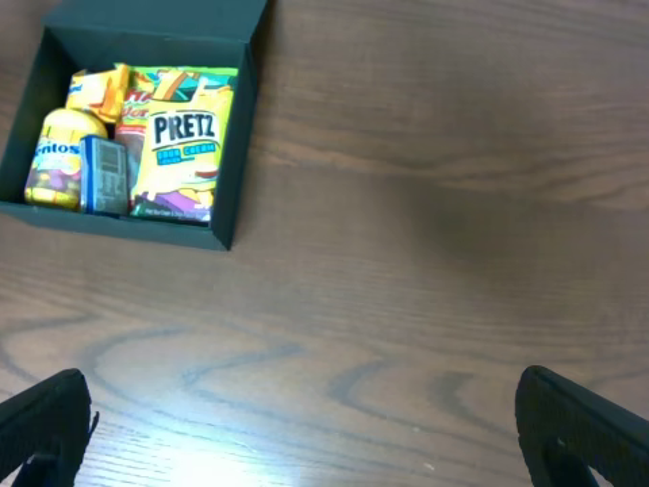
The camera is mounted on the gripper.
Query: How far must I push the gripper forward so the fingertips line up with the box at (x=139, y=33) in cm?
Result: 37.2 cm.
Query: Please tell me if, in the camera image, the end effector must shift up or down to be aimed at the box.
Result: Up.
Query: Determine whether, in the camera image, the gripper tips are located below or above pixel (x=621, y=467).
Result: Above.
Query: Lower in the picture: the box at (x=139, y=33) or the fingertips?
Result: The fingertips.
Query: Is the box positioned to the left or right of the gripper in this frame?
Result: Left.
